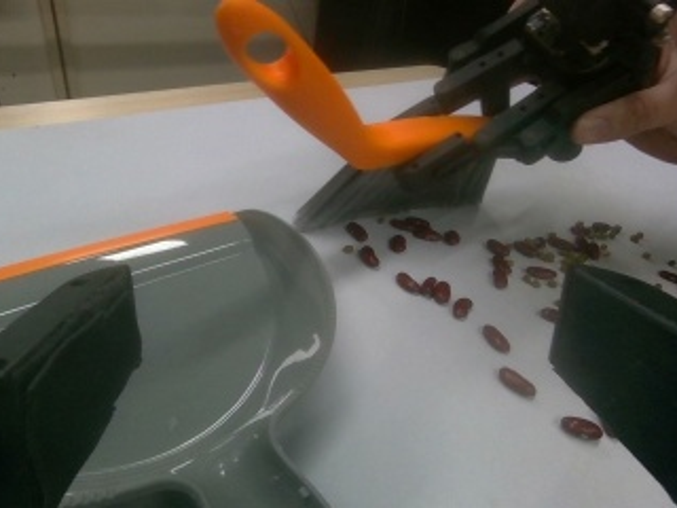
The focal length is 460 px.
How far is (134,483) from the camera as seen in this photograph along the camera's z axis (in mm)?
141

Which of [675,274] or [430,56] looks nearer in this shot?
[675,274]

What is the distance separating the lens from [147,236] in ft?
0.783

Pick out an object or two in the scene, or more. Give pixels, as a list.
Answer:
- dark bristles (400, 191)

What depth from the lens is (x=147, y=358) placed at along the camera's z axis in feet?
0.593

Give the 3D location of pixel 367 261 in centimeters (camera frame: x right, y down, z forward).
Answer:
(1.5, 0.4, 26.0)

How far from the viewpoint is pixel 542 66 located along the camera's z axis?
0.240 metres

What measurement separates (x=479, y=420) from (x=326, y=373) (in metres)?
0.064

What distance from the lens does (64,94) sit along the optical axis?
1.249 metres

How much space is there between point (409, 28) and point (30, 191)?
1335mm

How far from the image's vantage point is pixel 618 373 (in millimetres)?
78

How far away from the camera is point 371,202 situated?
11.40 inches

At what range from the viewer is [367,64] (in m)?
1.505

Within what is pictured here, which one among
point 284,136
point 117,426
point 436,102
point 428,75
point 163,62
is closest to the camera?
point 117,426

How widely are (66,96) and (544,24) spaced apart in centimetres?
140.2

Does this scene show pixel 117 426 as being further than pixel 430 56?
No

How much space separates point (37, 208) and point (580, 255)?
0.334m

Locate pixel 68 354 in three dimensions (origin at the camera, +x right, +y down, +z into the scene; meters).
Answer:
(-0.039, 0.014, 0.062)
